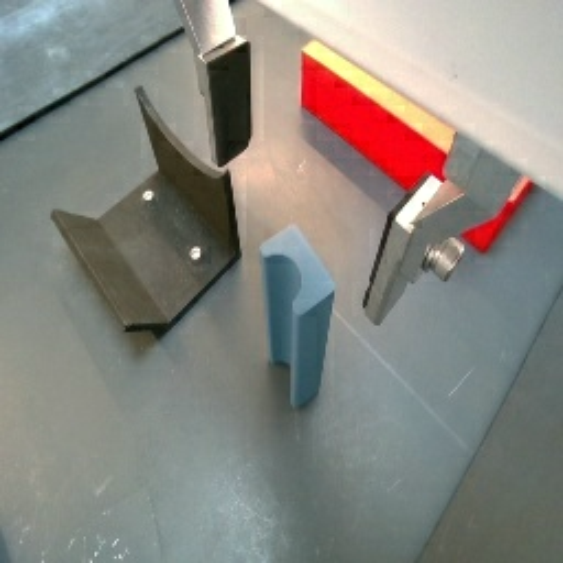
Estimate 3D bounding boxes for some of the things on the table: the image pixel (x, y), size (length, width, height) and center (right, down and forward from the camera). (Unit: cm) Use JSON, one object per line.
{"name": "blue plastic block", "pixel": [300, 291], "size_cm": [4.0, 2.4, 10.0], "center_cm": [0.9, 2.5, 21.5]}
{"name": "black metal bracket", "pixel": [159, 249], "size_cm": [11.8, 10.4, 6.3], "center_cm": [-11.2, -3.5, 28.2]}

